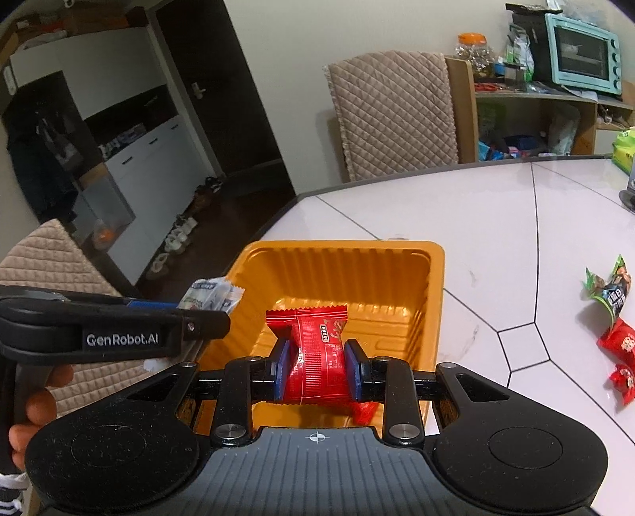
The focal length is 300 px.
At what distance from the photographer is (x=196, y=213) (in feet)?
8.13

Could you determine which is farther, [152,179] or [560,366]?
[152,179]

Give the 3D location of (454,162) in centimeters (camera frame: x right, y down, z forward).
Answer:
(52.2, -42.8, 99.2)

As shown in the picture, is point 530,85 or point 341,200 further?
point 530,85

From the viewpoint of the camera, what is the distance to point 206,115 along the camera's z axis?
256.7 cm

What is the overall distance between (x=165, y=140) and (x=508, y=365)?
281.2 centimetres

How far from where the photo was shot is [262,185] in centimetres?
254.2

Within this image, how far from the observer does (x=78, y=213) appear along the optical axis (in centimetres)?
153.6

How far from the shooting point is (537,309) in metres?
0.25

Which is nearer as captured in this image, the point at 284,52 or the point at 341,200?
the point at 341,200

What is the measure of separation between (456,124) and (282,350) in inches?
43.58

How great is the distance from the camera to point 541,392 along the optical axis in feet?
0.62

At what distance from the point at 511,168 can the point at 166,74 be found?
3.08m

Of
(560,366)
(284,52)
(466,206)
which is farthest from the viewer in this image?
(284,52)

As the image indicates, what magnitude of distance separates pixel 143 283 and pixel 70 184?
2.982 ft

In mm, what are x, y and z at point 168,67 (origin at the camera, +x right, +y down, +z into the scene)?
(-1471, -2039, 2110)

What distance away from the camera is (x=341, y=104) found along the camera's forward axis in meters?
0.92

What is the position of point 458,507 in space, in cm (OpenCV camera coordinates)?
(2.4, 3.9, 3.4)

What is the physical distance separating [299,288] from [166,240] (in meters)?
2.15

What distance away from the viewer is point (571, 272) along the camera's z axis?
25.7 centimetres

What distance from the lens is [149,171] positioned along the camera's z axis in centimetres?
201.3

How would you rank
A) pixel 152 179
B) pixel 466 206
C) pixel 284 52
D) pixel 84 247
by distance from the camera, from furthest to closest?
pixel 152 179
pixel 84 247
pixel 284 52
pixel 466 206

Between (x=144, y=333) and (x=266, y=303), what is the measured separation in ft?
0.76
